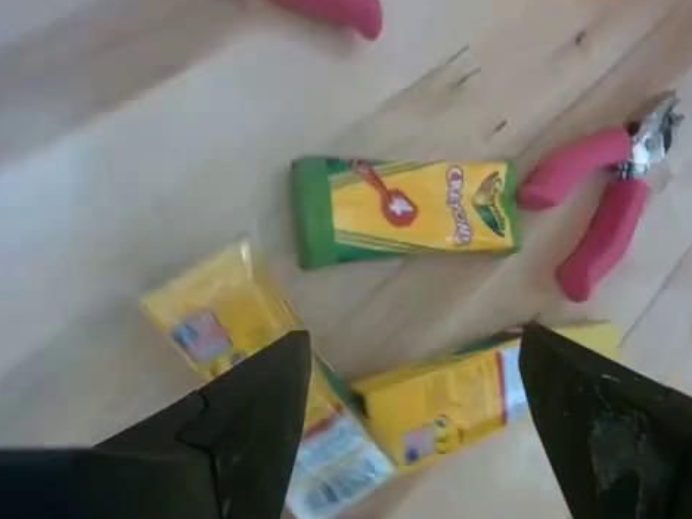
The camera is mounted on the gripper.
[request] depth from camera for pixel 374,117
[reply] 7.3 inches.
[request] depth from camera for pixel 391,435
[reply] 6.9 inches.
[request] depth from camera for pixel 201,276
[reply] 5.7 inches.
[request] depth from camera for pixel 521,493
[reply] 8.7 inches.
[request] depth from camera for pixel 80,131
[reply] 5.6 inches.
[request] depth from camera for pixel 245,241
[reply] 6.4 inches.
